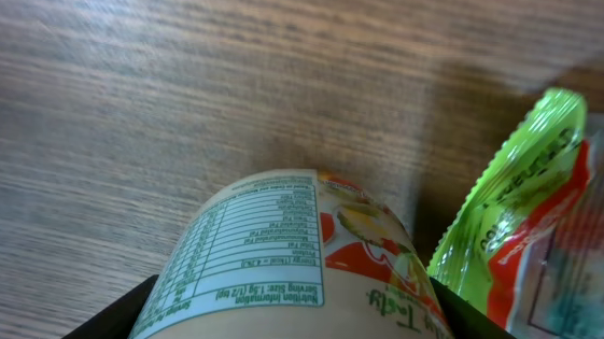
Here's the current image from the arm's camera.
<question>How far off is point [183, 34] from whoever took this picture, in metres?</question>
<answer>0.108 m or so.</answer>
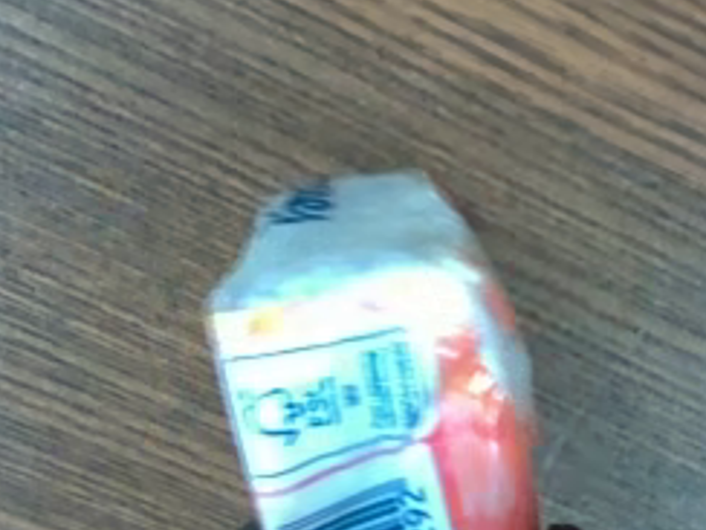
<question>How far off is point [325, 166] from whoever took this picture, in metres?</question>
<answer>0.128 m or so.</answer>
